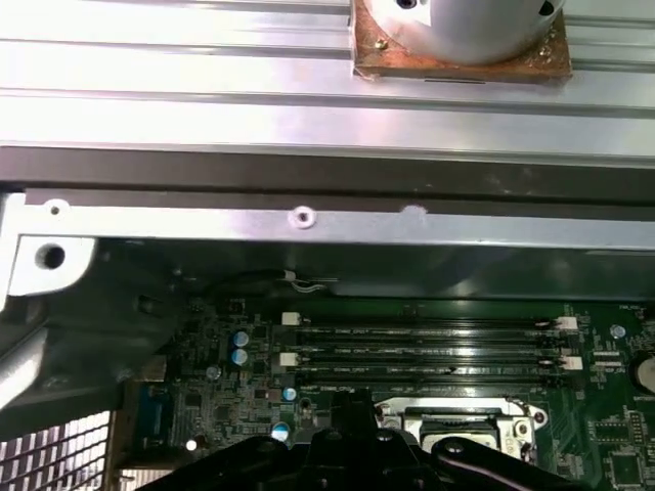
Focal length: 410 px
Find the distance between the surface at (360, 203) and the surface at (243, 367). 16.2 cm
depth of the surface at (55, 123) 26.3 cm
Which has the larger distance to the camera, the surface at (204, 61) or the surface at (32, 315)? The surface at (204, 61)
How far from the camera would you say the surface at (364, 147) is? 27.0 cm
